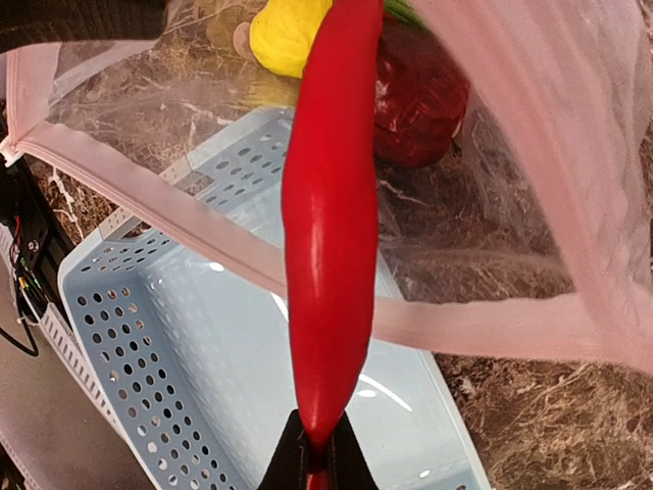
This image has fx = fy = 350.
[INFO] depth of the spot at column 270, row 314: 9.9 inches
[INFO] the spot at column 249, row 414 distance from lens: 10.2 inches
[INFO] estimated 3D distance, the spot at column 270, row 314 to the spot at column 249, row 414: 3.5 inches
